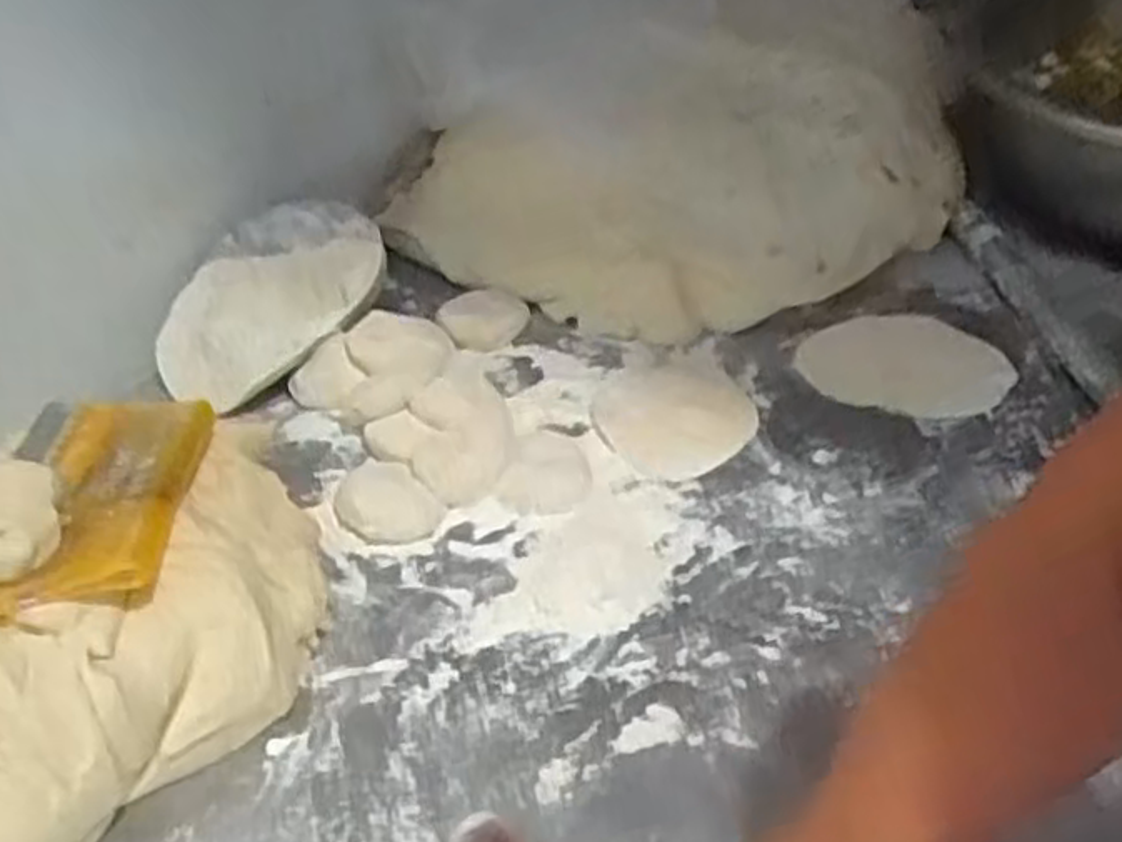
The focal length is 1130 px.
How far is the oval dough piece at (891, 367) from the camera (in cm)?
81.8
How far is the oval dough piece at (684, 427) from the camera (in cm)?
76.9
